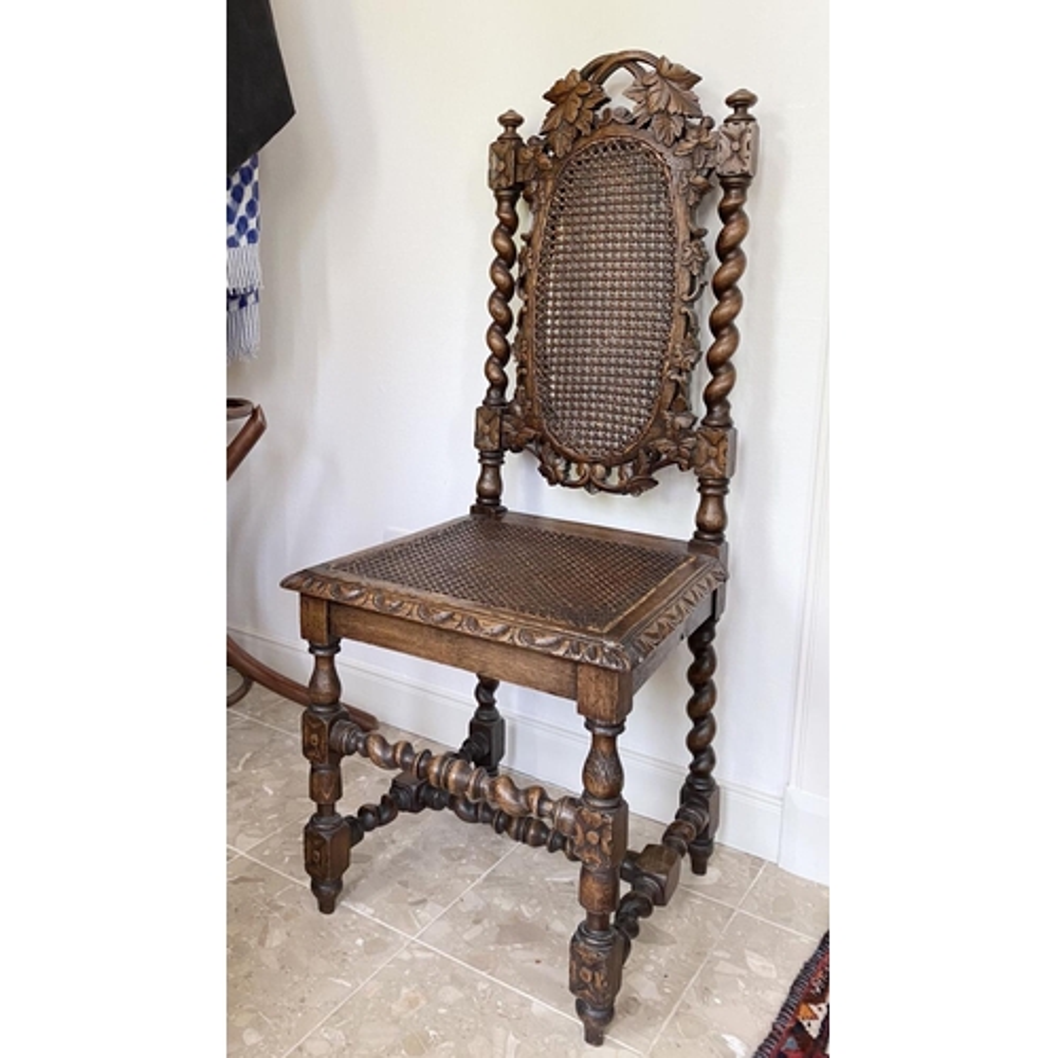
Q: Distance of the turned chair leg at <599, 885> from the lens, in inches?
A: That's 57.9 in.
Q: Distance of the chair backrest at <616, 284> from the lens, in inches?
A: That's 67.5 in.
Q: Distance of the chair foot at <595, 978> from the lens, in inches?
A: That's 58.4 in.
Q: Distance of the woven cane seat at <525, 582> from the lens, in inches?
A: That's 61.8 in.
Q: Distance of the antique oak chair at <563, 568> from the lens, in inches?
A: That's 64.0 in.
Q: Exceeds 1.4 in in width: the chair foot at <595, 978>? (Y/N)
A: Y
